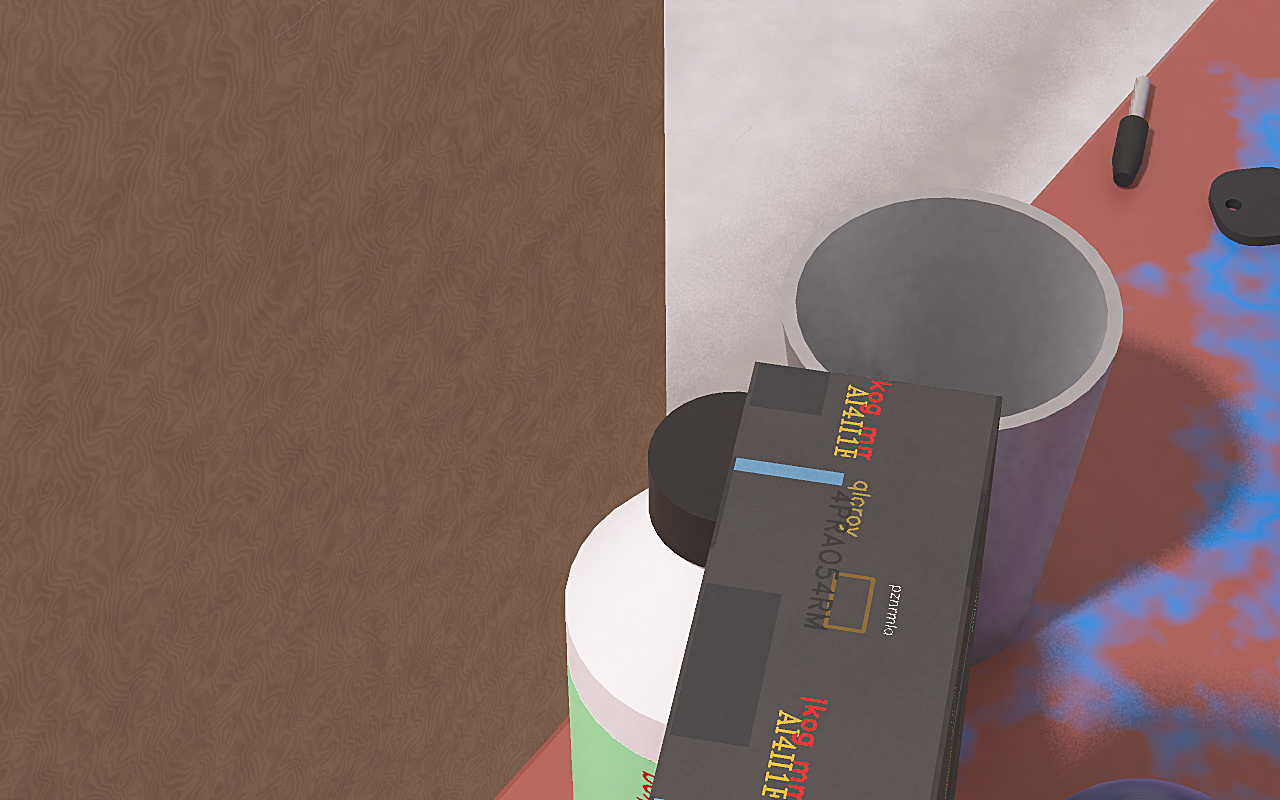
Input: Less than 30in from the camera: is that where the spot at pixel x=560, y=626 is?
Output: no
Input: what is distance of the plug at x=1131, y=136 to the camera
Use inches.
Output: ~29.0in
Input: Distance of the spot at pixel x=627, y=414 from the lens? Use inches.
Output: ~51.7in
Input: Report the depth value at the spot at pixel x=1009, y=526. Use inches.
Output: ~23.3in
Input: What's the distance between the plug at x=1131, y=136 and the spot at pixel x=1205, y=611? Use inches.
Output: ~5.7in
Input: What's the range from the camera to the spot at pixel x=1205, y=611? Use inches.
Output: ~25.3in
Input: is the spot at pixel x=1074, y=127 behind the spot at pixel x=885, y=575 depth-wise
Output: yes
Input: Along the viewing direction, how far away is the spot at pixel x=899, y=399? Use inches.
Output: ~17.1in
